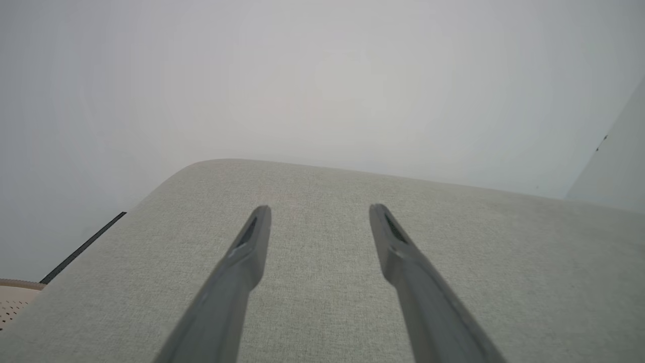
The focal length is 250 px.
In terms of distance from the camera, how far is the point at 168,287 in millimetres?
236

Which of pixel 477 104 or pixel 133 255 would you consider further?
pixel 477 104

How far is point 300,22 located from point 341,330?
0.553 m

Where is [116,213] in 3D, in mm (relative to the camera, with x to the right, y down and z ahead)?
(-682, 130, 809)

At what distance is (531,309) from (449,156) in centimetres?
48.2

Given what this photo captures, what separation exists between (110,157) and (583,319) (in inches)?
39.92

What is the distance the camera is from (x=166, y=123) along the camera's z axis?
2.126ft

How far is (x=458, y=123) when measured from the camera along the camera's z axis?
61.9cm

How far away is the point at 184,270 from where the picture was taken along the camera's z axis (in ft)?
0.834

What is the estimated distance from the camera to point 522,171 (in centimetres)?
67.6

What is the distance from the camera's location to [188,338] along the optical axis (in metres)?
0.056

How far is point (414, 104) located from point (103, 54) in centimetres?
75.5

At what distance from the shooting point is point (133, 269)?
252 millimetres

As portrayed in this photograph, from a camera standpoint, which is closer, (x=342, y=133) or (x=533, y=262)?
(x=533, y=262)

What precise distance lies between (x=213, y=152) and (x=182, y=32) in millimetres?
292

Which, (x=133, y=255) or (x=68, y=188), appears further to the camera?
(x=68, y=188)

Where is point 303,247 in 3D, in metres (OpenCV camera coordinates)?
(-0.020, 0.086, 0.289)

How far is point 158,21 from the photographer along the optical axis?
1.728ft

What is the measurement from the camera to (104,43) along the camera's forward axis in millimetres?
551

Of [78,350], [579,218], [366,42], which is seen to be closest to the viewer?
[78,350]

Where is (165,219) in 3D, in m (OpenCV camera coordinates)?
(-0.209, 0.061, 0.328)

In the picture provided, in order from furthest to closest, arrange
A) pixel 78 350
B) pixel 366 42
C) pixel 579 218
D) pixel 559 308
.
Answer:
pixel 366 42
pixel 579 218
pixel 559 308
pixel 78 350

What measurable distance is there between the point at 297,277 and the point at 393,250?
0.200 m
